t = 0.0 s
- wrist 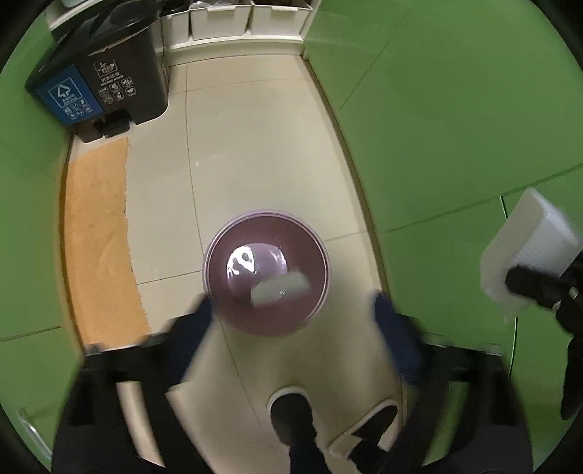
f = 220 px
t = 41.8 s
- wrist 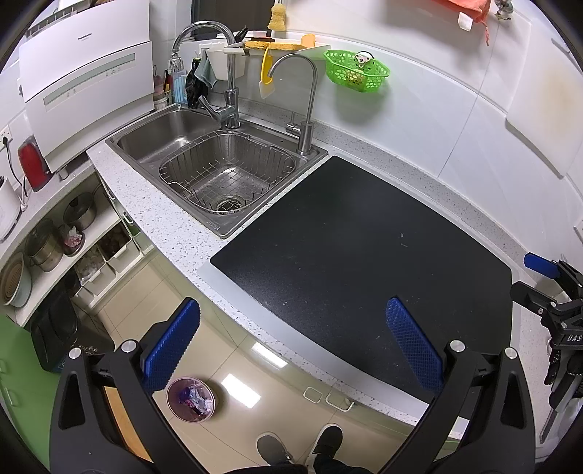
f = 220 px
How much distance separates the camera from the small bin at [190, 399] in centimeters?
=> 72.0
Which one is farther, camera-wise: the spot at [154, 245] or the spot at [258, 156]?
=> spot at [258, 156]
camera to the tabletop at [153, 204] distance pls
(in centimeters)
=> 42.0
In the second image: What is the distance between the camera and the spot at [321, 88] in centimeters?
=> 53.8
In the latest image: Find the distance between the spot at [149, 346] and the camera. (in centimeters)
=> 6.4
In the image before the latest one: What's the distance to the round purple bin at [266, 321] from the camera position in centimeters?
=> 39.9
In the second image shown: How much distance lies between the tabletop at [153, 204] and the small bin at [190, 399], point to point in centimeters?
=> 86.0
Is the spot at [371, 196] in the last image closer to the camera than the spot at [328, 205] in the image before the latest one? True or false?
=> True.
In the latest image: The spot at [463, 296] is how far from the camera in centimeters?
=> 35.6
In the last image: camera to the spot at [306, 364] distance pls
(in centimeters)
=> 27.3
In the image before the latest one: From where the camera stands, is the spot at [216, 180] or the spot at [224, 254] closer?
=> spot at [224, 254]
